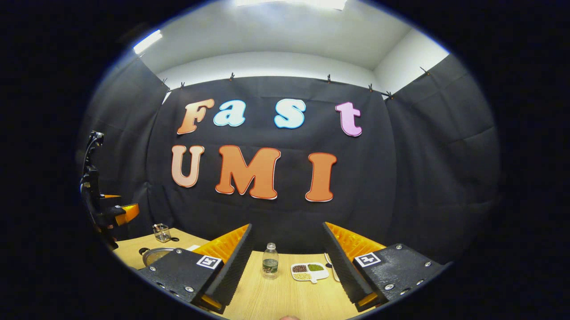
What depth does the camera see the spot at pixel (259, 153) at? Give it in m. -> In camera coordinates, the spot at pixel (259, 153) has a depth of 0.765 meters.
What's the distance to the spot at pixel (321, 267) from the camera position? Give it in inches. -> Seen from the camera, the spot at pixel (321, 267) lies at a depth of 18.0 inches.
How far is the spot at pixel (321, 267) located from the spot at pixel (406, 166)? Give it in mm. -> Straight-line distance, the spot at pixel (321, 267) to the spot at pixel (406, 166): 865 millimeters.
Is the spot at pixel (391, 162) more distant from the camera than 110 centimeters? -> Nope
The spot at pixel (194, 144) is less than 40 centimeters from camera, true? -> Nope
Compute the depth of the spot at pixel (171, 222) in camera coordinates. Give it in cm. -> The camera is separated from the spot at pixel (171, 222) by 67.2 centimeters.
